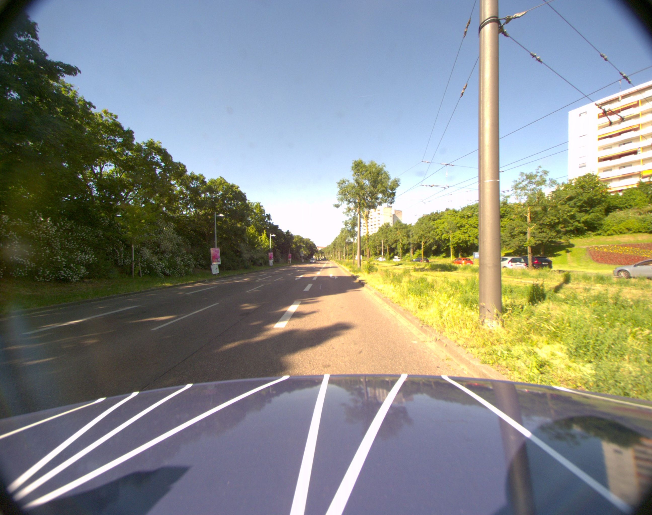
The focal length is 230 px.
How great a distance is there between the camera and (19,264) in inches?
419

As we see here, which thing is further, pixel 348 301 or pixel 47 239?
pixel 47 239

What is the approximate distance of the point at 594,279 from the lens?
1126 centimetres

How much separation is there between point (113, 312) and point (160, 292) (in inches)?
232

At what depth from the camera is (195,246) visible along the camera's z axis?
30364mm

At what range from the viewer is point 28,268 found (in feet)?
36.2

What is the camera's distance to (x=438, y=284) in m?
11.4

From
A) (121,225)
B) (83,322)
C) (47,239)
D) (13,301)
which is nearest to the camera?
(83,322)

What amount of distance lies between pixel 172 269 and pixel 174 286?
5.46 metres

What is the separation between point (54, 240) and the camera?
1234 centimetres

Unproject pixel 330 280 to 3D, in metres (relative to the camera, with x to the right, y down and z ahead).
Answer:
(0.23, 1.51, 16.72)

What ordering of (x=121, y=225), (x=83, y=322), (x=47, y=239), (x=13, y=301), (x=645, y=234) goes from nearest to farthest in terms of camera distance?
(x=83, y=322)
(x=13, y=301)
(x=47, y=239)
(x=121, y=225)
(x=645, y=234)

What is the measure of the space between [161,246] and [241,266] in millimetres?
13164

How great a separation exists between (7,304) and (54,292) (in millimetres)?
2658

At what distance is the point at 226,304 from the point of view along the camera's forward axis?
898 centimetres

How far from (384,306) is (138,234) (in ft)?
57.7

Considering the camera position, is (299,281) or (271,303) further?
(299,281)

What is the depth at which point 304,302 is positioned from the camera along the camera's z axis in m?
8.92

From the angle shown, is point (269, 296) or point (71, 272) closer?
point (269, 296)

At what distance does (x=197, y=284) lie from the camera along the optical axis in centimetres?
1722

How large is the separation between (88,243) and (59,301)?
21.1 feet

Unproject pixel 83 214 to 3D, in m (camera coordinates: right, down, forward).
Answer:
(-16.89, -3.18, 15.87)

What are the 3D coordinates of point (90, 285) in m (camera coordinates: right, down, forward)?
(-13.45, 1.41, 13.02)
